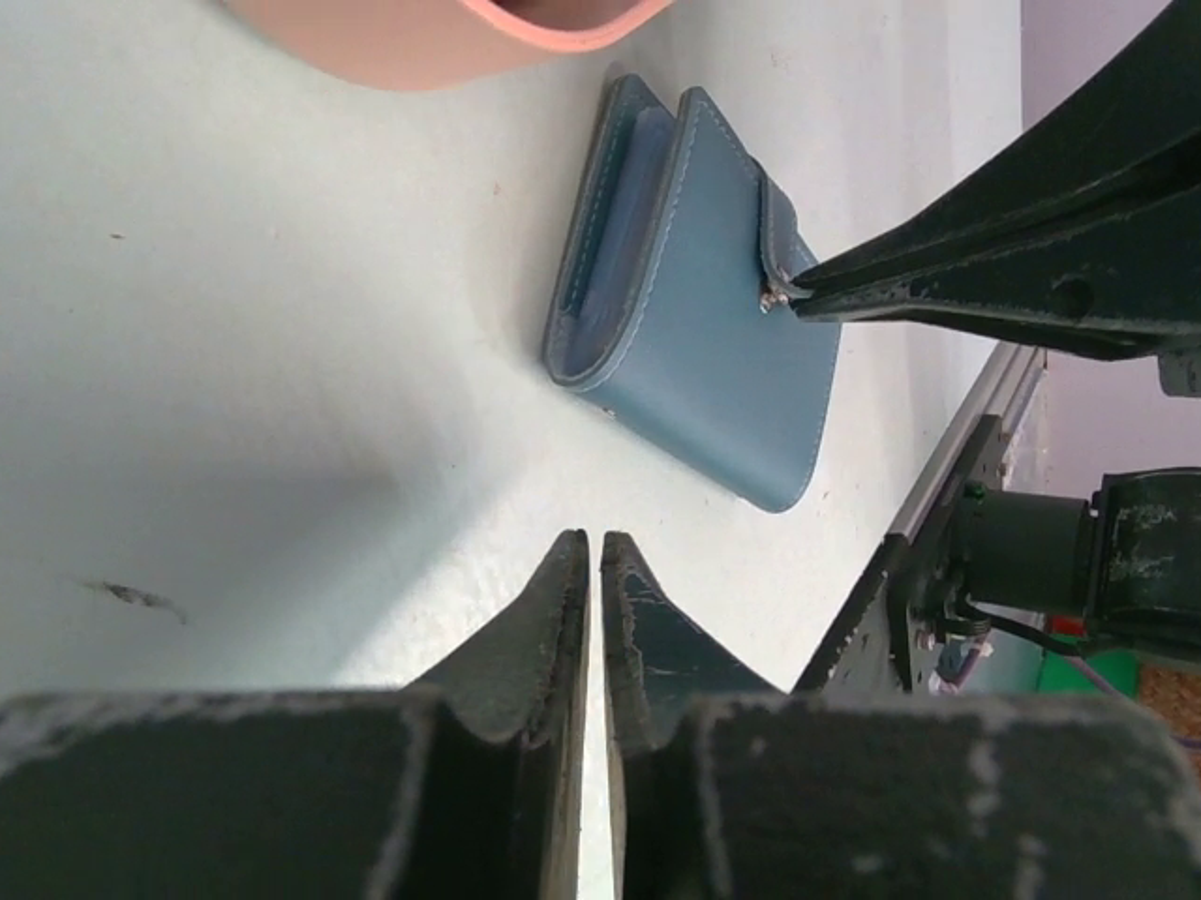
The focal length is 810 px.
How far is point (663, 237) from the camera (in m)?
0.17
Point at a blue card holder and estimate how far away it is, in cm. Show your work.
Location: (704, 300)
Opposite edges: (665, 450), (743, 147)
Apparent size = √((743 - 665)² + (450 - 147)²) = 313 px
Physical size ≈ 7.5 cm
Depth = focal length · physical size / apparent size = 810 · 7.5 / 313 = 19.4 cm
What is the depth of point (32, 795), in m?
0.03
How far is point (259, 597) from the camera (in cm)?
12.4
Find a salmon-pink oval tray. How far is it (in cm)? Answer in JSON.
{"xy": [423, 38], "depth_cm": 10.2}
